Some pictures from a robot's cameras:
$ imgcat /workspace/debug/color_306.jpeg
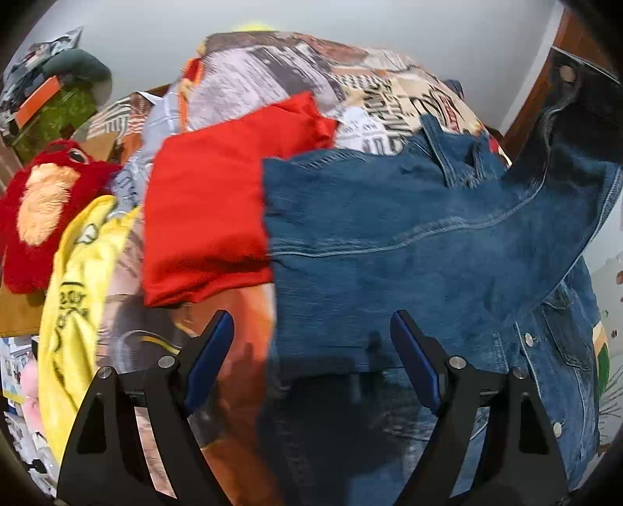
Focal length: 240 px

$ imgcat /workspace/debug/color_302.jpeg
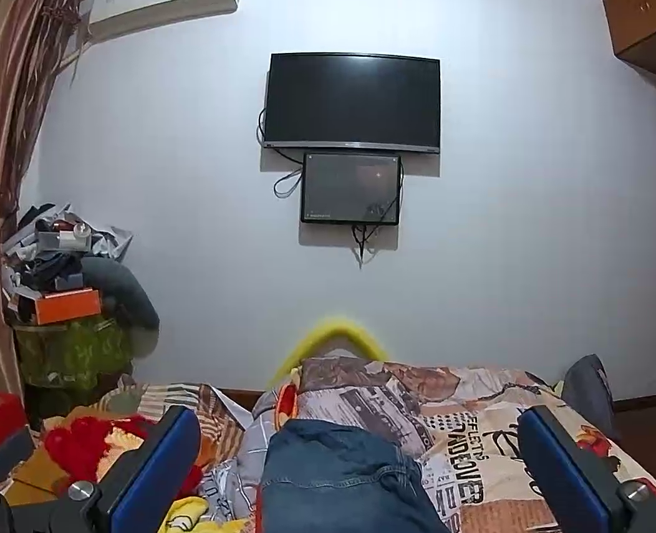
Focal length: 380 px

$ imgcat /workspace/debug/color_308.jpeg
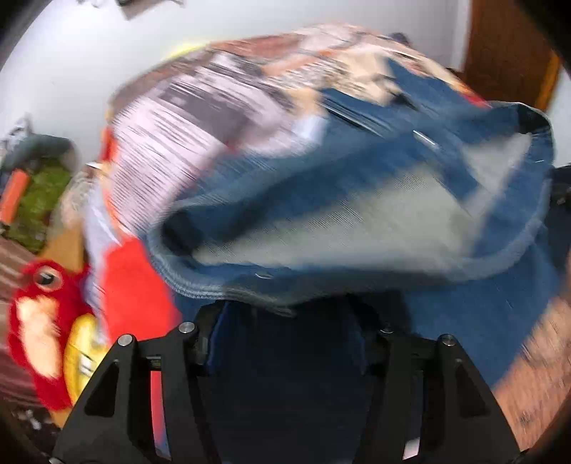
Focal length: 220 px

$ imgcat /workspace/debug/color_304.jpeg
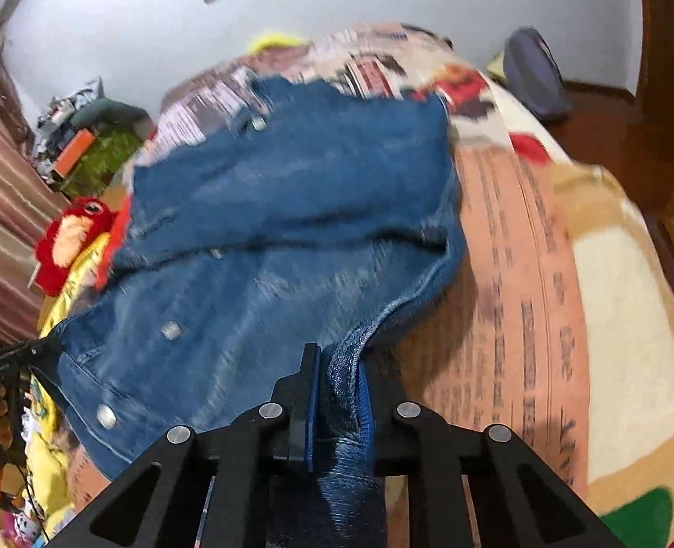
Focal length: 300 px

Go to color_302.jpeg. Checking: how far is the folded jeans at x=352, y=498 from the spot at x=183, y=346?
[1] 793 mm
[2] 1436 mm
2
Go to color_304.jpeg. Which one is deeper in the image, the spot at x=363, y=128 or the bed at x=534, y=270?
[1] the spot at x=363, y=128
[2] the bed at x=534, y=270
1
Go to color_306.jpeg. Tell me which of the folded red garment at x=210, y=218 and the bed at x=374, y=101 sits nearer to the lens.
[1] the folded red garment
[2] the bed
1
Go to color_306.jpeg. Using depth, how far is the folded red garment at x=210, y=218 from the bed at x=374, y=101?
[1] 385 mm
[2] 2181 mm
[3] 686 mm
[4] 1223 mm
1
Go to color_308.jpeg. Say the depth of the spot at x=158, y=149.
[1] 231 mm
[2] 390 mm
1
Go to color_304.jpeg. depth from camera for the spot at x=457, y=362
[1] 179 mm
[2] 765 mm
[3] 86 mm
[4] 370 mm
1
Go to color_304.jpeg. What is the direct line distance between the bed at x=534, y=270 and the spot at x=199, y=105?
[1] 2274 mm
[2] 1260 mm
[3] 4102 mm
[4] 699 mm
4
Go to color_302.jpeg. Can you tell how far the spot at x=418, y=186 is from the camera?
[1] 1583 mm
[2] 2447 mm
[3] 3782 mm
1
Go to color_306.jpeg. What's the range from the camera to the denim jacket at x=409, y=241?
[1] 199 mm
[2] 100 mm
1
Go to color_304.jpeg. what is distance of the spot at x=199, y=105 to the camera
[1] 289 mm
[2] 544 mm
2
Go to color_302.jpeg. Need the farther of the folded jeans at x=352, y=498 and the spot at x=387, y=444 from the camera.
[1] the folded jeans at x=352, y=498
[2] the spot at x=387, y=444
2
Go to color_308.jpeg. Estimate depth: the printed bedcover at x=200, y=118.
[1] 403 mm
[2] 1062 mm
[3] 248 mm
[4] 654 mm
3
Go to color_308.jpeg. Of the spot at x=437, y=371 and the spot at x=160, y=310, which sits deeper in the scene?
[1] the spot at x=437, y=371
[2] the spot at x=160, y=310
2
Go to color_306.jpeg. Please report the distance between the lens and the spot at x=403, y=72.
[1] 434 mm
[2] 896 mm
1
